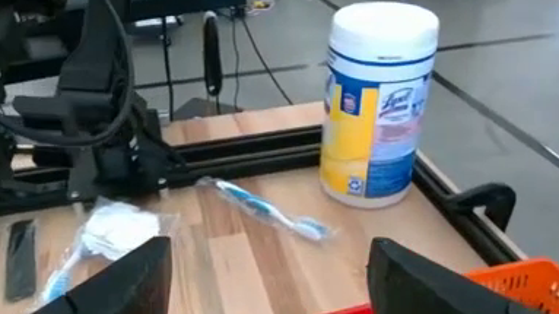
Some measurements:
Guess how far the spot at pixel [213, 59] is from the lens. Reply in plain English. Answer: Roughly 1487 millimetres from the viewpoint.
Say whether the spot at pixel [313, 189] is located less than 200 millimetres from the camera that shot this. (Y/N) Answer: N
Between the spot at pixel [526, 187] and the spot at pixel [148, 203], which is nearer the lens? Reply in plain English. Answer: Pretty sure it's the spot at pixel [148, 203].
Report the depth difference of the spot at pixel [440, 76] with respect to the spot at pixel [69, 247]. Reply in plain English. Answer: Close to 2616 millimetres.
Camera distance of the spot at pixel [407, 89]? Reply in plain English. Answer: Roughly 496 millimetres from the viewpoint.
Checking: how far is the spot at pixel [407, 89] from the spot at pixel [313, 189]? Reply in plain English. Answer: Somewhere around 177 millimetres.
